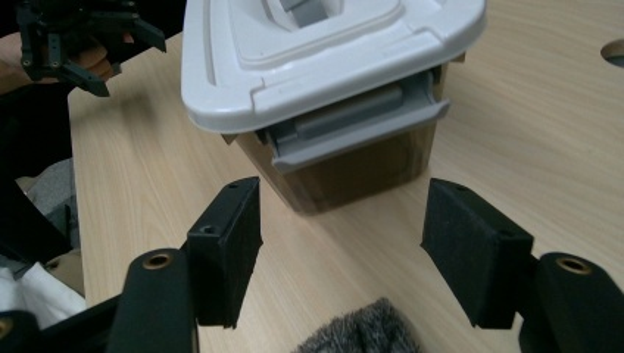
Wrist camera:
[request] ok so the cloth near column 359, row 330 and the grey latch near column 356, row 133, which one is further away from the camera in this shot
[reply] The cloth.
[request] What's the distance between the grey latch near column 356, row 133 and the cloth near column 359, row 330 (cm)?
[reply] 11.3 cm.
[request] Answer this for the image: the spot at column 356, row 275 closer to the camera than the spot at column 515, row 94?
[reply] Yes.
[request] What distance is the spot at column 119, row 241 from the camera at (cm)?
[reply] 29.9 cm.
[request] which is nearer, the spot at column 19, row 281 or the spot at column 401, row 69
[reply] The spot at column 401, row 69.
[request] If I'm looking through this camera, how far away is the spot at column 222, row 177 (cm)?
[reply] 31.9 cm.
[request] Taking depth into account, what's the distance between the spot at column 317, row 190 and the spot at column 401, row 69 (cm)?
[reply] 10.6 cm.
